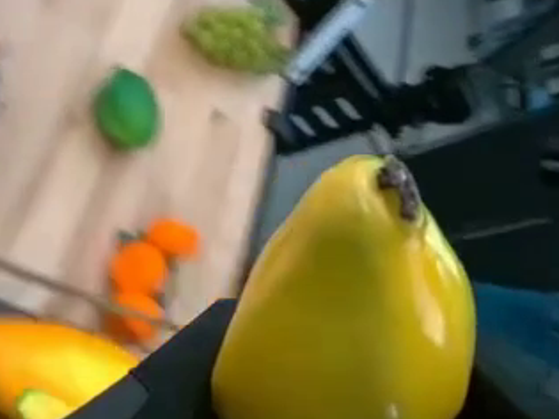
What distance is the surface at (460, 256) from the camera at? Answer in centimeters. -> 245.0 centimeters.
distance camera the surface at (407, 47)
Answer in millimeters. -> Around 3621 millimeters.
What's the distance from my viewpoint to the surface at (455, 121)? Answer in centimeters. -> It's about 88.9 centimeters away.
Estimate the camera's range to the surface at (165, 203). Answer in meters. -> Estimated at 0.530 meters.
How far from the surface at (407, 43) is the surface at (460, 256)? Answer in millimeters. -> Approximately 1714 millimeters.
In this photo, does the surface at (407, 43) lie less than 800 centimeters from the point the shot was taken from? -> Yes
